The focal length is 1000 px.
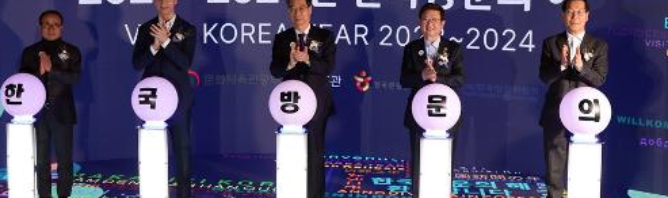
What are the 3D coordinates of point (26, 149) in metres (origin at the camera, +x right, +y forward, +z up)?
(-1.81, 5.86, -0.30)

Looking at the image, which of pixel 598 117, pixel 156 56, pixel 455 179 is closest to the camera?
pixel 598 117

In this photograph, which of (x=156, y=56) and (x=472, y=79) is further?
(x=472, y=79)

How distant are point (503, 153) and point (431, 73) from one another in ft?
8.58

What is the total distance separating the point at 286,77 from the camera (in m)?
6.10

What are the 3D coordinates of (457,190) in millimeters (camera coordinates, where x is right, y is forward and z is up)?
(896, 7354, -665)

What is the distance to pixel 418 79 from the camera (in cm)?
604

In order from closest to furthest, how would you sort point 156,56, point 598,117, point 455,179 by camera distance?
point 598,117 → point 156,56 → point 455,179

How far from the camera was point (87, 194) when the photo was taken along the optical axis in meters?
7.05

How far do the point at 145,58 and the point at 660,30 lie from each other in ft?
11.8

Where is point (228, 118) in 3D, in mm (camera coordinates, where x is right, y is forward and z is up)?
(-925, 8760, -172)

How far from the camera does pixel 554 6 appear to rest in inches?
306

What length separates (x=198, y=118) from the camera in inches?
344

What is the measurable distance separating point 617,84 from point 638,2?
0.62 m

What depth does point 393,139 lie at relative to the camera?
862 cm

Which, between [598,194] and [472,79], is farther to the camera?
[472,79]

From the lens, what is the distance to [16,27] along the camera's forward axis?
8041 millimetres

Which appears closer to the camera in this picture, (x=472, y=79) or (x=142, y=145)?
(x=142, y=145)

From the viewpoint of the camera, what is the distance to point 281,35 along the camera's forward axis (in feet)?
20.0

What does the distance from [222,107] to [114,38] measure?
1.11m

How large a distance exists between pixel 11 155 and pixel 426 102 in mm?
2462

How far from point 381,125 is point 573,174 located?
3.33 m

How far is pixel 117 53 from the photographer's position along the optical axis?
843 cm
